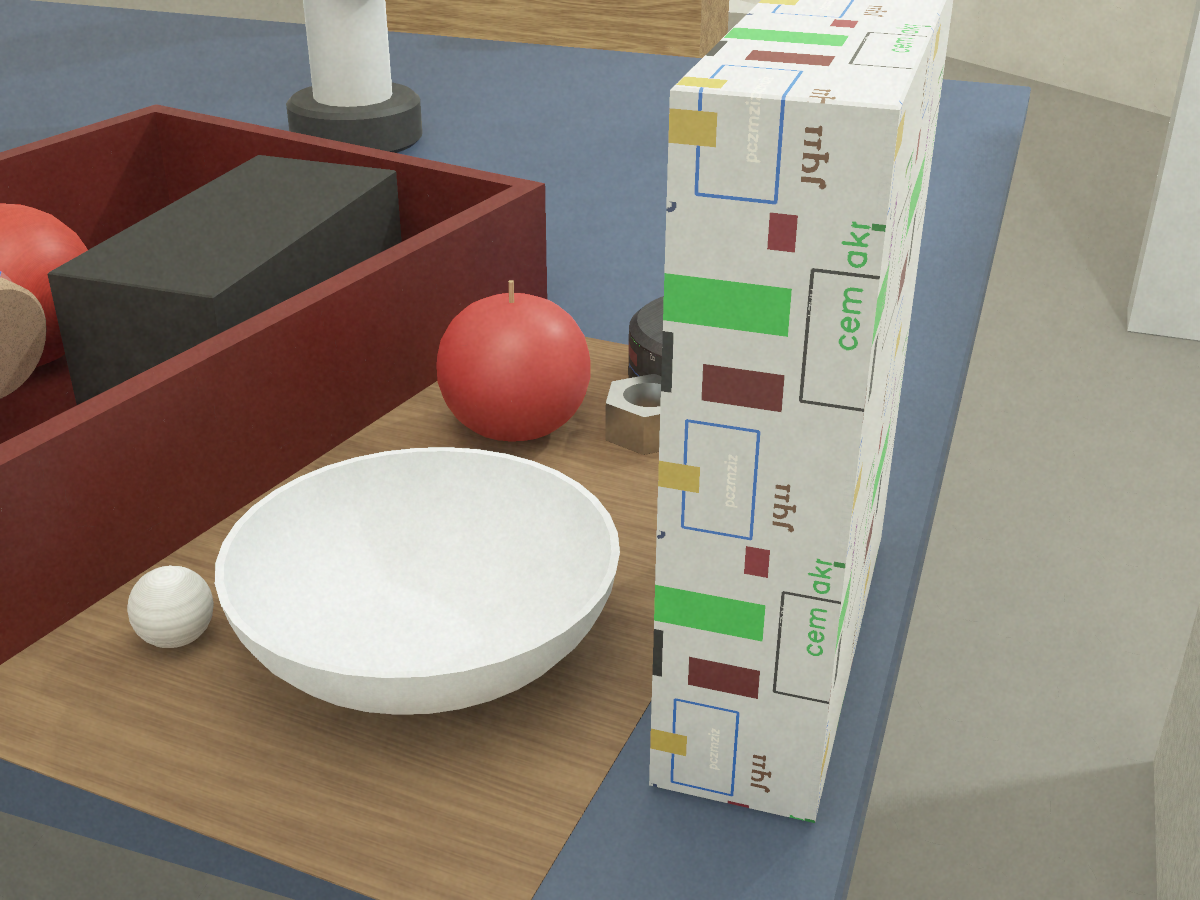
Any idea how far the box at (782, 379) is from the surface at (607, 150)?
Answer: Just about 70.7 cm.
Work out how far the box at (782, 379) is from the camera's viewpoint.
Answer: Roughly 34.2 cm.
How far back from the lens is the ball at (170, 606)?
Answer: Maybe 47.2 cm.
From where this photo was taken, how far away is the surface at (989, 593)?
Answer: Looks like 176.9 cm.
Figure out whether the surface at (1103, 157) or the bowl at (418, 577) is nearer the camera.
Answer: the bowl at (418, 577)
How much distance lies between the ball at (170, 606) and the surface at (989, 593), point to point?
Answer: Around 147.1 cm.
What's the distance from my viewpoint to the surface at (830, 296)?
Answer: Around 32.7 cm.
